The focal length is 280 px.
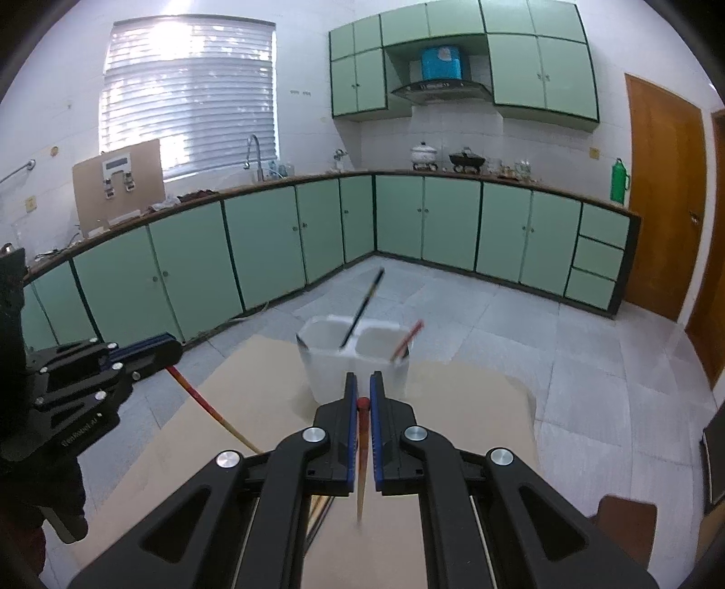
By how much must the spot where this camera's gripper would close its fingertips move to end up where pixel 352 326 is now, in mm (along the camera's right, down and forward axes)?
(-15, -12, 247)

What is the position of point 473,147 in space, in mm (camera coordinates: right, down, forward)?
(993, -1445, 2057)

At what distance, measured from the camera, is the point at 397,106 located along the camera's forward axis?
202.1 cm

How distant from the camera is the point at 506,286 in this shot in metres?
1.92

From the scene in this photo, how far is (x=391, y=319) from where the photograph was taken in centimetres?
158.7

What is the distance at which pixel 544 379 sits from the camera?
1.07 m

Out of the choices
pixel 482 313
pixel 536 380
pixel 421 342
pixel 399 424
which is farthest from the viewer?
pixel 482 313

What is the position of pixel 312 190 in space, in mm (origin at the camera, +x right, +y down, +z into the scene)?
(-334, -791, 1734)

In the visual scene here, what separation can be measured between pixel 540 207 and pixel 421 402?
1755 mm

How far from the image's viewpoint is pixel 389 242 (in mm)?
2440

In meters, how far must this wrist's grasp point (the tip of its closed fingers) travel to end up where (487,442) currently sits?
0.31

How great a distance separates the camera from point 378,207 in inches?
92.52

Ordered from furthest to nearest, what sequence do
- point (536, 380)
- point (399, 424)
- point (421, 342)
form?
point (421, 342)
point (536, 380)
point (399, 424)

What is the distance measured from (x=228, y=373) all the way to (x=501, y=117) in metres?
2.62

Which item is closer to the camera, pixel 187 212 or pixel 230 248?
pixel 187 212

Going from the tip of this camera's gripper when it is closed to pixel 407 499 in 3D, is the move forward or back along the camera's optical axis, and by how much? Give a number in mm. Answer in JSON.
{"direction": "forward", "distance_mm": 146}

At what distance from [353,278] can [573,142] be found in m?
2.23

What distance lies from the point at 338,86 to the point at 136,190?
6.849 ft

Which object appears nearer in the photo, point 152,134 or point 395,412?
point 395,412

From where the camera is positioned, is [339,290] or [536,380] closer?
[536,380]

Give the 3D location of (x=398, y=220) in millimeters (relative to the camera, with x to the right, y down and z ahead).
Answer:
(302, -754, 2283)

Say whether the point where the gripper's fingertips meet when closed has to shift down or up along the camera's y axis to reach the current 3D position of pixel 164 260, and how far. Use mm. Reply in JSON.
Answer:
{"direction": "up", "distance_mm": 277}

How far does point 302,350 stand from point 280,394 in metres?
0.13

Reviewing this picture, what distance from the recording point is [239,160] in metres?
1.76

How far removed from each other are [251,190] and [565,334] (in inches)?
79.59

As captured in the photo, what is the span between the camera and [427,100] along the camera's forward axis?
6.423 feet

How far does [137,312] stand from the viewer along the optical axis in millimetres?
1057
